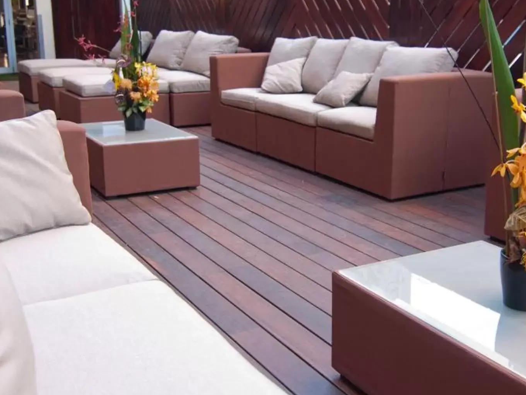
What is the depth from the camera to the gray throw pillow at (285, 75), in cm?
539.5
